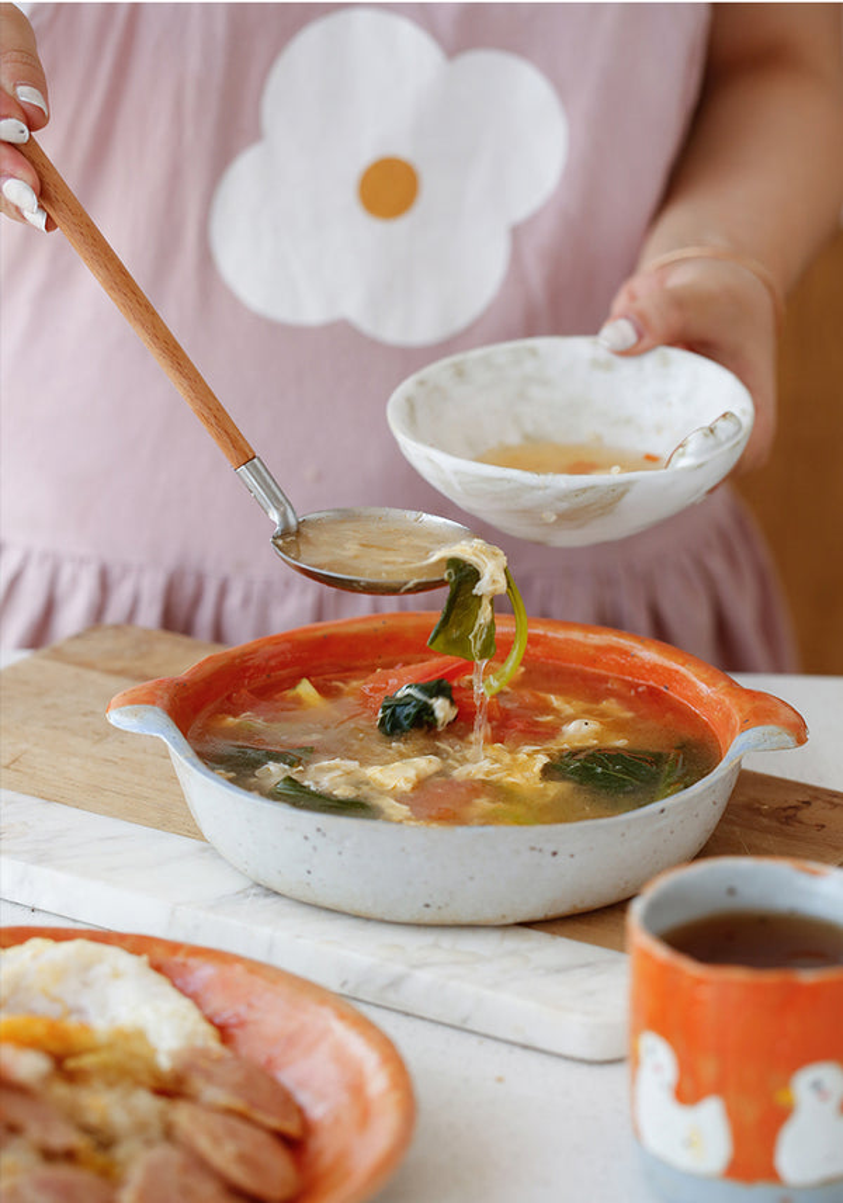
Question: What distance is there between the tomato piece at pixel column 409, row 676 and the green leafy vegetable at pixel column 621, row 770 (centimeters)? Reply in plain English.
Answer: The green leafy vegetable at pixel column 621, row 770 lies at a distance from the tomato piece at pixel column 409, row 676 of about 11.1 centimeters.

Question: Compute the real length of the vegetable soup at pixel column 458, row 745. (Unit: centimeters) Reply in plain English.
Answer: The longest measurement of the vegetable soup at pixel column 458, row 745 is around 20.1 centimeters.

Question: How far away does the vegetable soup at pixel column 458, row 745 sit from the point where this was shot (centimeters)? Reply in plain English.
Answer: The estimated depth of the vegetable soup at pixel column 458, row 745 from the camera is 78.1 centimeters.

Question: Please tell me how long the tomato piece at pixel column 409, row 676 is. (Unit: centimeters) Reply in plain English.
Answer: Taking its longest dimension, the tomato piece at pixel column 409, row 676 measures about 4.5 centimeters.

